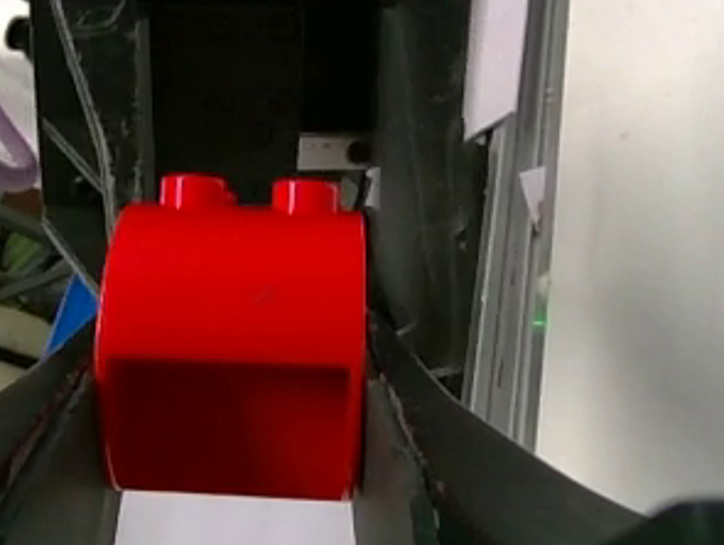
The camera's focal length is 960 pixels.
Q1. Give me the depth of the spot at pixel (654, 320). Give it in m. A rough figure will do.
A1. ~0.44 m

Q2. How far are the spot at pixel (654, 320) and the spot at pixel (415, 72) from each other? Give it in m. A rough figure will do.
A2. ~0.28 m

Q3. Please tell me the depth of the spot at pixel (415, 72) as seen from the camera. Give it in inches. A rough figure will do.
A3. ~7 in

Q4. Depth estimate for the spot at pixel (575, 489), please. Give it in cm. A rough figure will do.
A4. ~8 cm

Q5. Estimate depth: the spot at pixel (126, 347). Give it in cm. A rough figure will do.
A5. ~11 cm

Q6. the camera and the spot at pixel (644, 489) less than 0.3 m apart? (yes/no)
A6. no

